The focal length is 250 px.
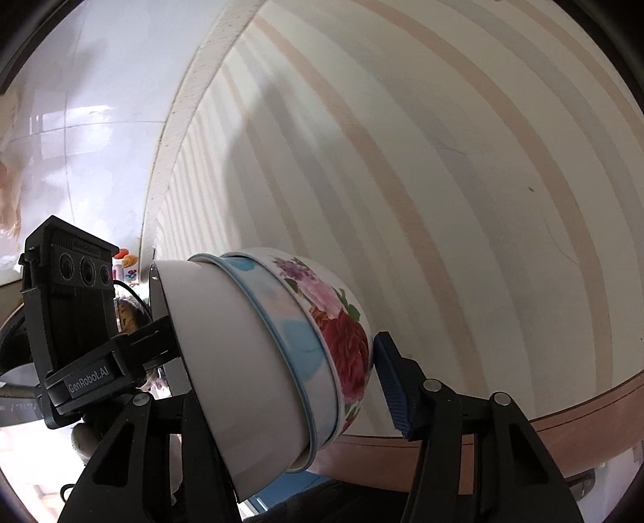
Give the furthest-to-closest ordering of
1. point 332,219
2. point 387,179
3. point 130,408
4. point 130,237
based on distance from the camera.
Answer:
point 130,237
point 332,219
point 387,179
point 130,408

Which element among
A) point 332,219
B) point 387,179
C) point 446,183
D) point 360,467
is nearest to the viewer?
point 446,183

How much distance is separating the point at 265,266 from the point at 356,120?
0.111 metres

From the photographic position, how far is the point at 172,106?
0.263 meters

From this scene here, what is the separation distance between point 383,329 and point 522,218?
104 mm

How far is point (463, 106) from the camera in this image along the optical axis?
0.090 m

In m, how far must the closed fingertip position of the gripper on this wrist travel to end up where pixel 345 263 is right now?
0.056

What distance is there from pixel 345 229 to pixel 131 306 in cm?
69.2

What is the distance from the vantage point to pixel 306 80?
0.495ft

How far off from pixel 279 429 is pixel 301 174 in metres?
0.162

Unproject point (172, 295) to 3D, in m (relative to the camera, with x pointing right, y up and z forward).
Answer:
(-0.047, -0.007, 0.069)

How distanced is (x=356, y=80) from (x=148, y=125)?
346 mm

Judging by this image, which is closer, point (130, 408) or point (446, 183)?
point (130, 408)

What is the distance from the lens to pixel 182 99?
0.839ft

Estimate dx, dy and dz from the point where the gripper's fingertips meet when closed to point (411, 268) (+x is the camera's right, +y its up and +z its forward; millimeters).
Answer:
(49, 39, 2)

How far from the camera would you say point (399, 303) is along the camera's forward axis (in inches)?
5.51

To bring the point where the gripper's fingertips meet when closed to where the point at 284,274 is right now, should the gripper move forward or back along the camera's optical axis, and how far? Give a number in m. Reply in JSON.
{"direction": "back", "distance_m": 0.038}

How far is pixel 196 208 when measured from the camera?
1.046 feet

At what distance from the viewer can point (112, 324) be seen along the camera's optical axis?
5.38 inches

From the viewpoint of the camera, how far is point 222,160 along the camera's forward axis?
0.248 meters

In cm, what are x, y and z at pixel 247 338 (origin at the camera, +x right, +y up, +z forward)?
(-2.1, -1.9, 7.1)

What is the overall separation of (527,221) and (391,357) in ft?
0.291

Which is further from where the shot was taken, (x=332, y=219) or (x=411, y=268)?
(x=332, y=219)

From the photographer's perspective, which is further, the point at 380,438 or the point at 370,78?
the point at 380,438

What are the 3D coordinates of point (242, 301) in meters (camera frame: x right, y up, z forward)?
(-0.025, -0.009, 0.078)

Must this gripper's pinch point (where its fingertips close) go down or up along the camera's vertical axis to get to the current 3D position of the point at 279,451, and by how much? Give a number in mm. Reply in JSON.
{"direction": "down", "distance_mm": 22}

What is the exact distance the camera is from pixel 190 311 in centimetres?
6.8
